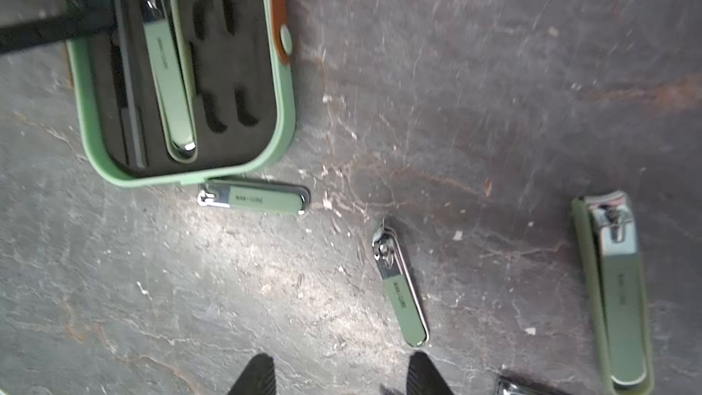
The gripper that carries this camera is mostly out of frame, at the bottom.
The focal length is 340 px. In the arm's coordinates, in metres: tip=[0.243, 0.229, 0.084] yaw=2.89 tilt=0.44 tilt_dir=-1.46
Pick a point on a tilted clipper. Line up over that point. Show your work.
Tilted clipper: pixel (399, 289)
Where the gripper would land: (369, 288)
Offset right in the image ≈ 0.014 m
Offset up in the image ≈ 0.001 m
Image right, in the arm's axes = (cos(yaw), sin(yaw)) = (cos(2.89), sin(2.89)) = (-0.969, 0.249)
Image up, in the arm's axes = (-sin(yaw), cos(yaw)) = (-0.249, -0.969)
Move = offset right × image right + offset up × image up = 0.014 × (-0.969, 0.249) + 0.001 × (-0.249, -0.969) = (-0.014, 0.003) m
Goal = tip + move = (0.243, 0.229) + (-0.014, 0.003) = (0.229, 0.232) m
Distance to move = √((-0.014)² + 0.003²) = 0.014 m
Already lined up (within 0.02 m)? 0.014 < 0.02, so yes
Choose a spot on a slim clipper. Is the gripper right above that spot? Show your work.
Slim clipper: pixel (254, 200)
Where the gripper would land: (369, 288)
Offset right in the image ≈ -0.062 m
Offset up in the image ≈ 0.041 m
Image right, in the arm's axes = (cos(yaw), sin(yaw)) = (cos(2.89), sin(2.89)) = (-0.969, 0.249)
Image up, in the arm's axes = (-sin(yaw), cos(yaw)) = (-0.249, -0.969)
Move = offset right × image right + offset up × image up = -0.062 × (-0.969, 0.249) + 0.041 × (-0.249, -0.969) = (0.050, -0.055) m
Goal = tip + move = (0.243, 0.229) + (0.050, -0.055) = (0.293, 0.174) m
Distance to move = √(0.050² + (-0.055)²) = 0.074 m
Lined up (within 0.02 m)? 0.074 ≥ 0.02, so no
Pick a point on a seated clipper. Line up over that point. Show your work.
Seated clipper: pixel (168, 67)
Where the gripper would land: (369, 288)
Offset right in the image ≈ -0.105 m
Offset up in the image ≈ 0.104 m
Image right, in the arm's axes = (cos(yaw), sin(yaw)) = (cos(2.89), sin(2.89)) = (-0.969, 0.249)
Image up, in the arm's axes = (-sin(yaw), cos(yaw)) = (-0.249, -0.969)
Move = offset right × image right + offset up × image up = -0.105 × (-0.969, 0.249) + 0.104 × (-0.249, -0.969) = (0.076, -0.127) m
Goal = tip + move = (0.243, 0.229) + (0.076, -0.127) = (0.319, 0.102) m
Distance to move = √(0.076² + (-0.127)²) = 0.148 m
Already lined up (within 0.02 m)? 0.148 ≥ 0.02, so no
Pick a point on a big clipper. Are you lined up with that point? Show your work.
Big clipper: pixel (617, 294)
Where the gripper would land: (369, 288)
Offset right in the image ≈ 0.107 m
Offset up in the image ≈ 0.007 m
Image right, in the arm's axes = (cos(yaw), sin(yaw)) = (cos(2.89), sin(2.89)) = (-0.969, 0.249)
Image up, in the arm's axes = (-sin(yaw), cos(yaw)) = (-0.249, -0.969)
Move = offset right × image right + offset up × image up = 0.107 × (-0.969, 0.249) + 0.007 × (-0.249, -0.969) = (-0.105, 0.020) m
Goal = tip + move = (0.243, 0.229) + (-0.105, 0.020) = (0.138, 0.249) m
Distance to move = √((-0.105)² + 0.020²) = 0.107 m
Lined up (within 0.02 m)? 0.107 ≥ 0.02, so no
